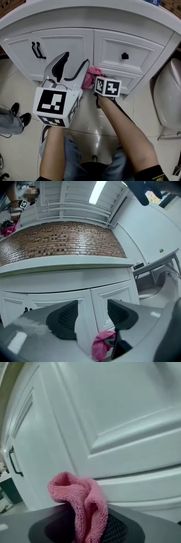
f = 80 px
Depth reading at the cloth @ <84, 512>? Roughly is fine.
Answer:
roughly 7 cm
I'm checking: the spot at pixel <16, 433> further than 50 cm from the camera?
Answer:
no
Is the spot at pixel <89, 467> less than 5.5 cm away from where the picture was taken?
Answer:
no
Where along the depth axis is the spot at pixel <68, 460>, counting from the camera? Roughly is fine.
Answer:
roughly 12 cm
